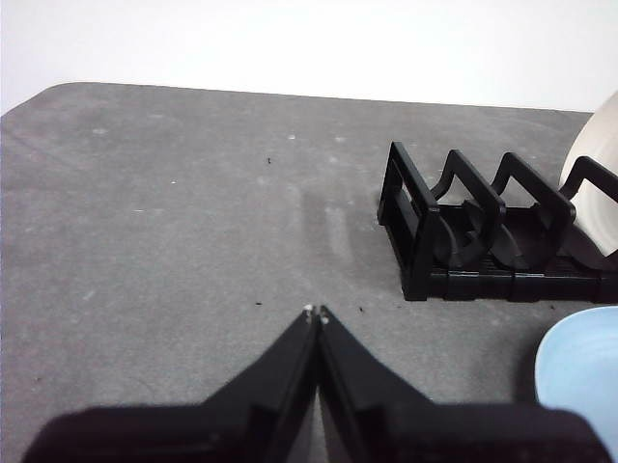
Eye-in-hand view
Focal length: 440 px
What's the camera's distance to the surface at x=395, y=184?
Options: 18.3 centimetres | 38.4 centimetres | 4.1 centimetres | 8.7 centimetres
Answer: 38.4 centimetres
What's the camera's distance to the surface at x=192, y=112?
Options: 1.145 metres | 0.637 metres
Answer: 0.637 metres
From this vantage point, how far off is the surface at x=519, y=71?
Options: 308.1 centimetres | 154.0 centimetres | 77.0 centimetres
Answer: 77.0 centimetres
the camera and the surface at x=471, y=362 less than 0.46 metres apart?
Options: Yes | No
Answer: Yes
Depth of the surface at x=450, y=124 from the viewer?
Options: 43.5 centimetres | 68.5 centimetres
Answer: 68.5 centimetres
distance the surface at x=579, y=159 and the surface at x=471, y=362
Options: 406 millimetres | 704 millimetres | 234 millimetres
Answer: 234 millimetres
